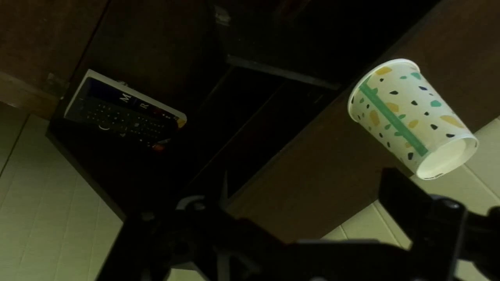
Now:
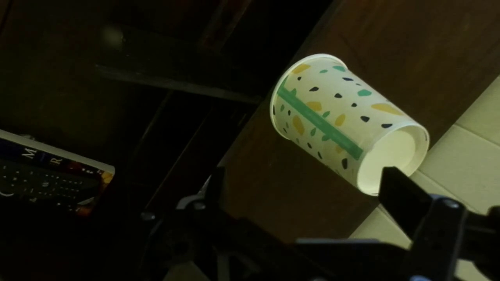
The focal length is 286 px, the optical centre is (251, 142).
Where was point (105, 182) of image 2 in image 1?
[179, 126]
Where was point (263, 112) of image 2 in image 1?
[342, 99]
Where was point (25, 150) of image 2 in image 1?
[123, 95]
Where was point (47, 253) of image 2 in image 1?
[133, 178]
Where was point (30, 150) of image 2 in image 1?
[126, 96]
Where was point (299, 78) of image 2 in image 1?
[381, 79]
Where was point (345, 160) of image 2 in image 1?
[411, 153]
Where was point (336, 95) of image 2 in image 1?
[412, 102]
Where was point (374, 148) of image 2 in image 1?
[436, 151]
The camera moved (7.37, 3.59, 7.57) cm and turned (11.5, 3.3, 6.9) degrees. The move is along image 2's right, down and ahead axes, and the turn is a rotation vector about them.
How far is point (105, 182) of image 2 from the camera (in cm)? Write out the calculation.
Same point in image 1: (179, 126)
Lens distortion: small
Corrected for the turn = (179, 126) rotated by (-11.5, -3.3, -6.9) degrees = (162, 194)
Shift in x = 162 - 105 = 57 px
Pixels from centre = 162 - 251 = -89 px
Depth = (focal length * move right - pixels from centre * move ahead) / shift = (286 * 7.37 - (-89) * 7.57) / 57 = (2107.82 - (-673.73)) / 57 = 2781.55 / 57 = 48.8 cm
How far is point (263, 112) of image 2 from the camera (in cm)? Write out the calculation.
Same point in image 1: (342, 99)
Lens distortion: small
Corrected for the turn = (342, 99) rotated by (-11.5, -3.3, -6.9) degrees = (321, 148)
Shift in x = 321 - 263 = 58 px
Pixels from centre = 321 - 251 = 70 px
Depth = (focal length * move right - pixels from centre * move ahead) / shift = (286 * 7.37 - 70 * 7.57) / 58 = (2107.82 - 529.9) / 58 = 1577.92 / 58 = 27.2 cm
